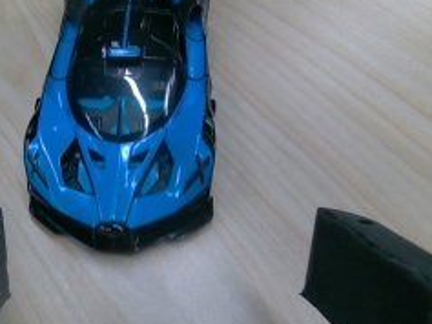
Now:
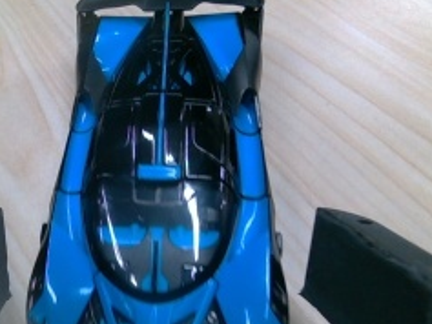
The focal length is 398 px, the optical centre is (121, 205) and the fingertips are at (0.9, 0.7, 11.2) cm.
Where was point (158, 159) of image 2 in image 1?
[124, 44]
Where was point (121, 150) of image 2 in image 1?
[96, 42]
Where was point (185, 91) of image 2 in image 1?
[146, 4]
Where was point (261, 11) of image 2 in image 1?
out of view
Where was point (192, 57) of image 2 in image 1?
out of view
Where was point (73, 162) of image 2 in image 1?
[61, 60]
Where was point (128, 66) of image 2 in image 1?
out of view
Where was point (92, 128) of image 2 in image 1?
[75, 36]
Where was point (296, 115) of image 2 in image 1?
[241, 41]
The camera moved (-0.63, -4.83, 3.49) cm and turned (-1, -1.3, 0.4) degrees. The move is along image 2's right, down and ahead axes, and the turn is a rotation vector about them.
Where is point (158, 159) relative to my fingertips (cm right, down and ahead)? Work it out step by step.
Match in image 1: (124, 44)
Lens distortion: small
Corrected for the turn = (124, 44) rotated by (1, 1.3, -0.4) degrees = (132, 36)
Shift in y = 36 − 159 = -123 px
Pixels from centre = 36 − 205 = -169 px
Depth = (focal length × move down − pixels from centre × move ahead) / shift = (398 × (-4.83) − (-169) × 3.49) / (-123) = (-1922.34 − (-589.81)) / (-123) = -1332.53 / (-123) = 10.8 cm
Right of the camera = (x − centre x) × depth / focal length = (158 − 121) × 10.8 / 398 = 1.0 cm
Down from the camera = (y − centre y) × depth / focal length = (159 − 205) × 10.8 / 398 = -1.2 cm
From the fingertips = (right, down, depth) − fingertips = (1.0, -1.2, 10.8) − (0.9, 0.7, 11.2) = (0.1, -1.9, -0.4) cm
Between the fingers? no
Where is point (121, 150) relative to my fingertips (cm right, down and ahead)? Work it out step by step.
Match in image 1: (96, 42)
Lens distortion: small
Corrected for the turn = (96, 42) rotated by (1, 1.3, -0.4) degrees = (104, 34)
Shift in y = 34 − 150 = -116 px
Pixels from centre = 34 − 205 = -171 px
Depth = (focal length × move down − pixels from centre × move ahead) / shift = (398 × (-4.83) − (-171) × 3.49) / (-116) = (-1922.34 − (-596.79)) / (-116) = -1325.55 / (-116) = 11.4 cm
Right of the camera = (x − centre x) × depth / focal length = (121 − 121) × 11.4 / 398 = 0.0 cm
Down from the camera = (y − centre y) × depth / focal length = (150 − 205) × 11.4 / 398 = -1.6 cm
From the fingertips = (right, down, depth) − fingertips = (0.0, -1.6, 11.4) − (0.9, 0.7, 11.2) = (-0.9, -2.3, 0.2) cm
Between the fingers? no
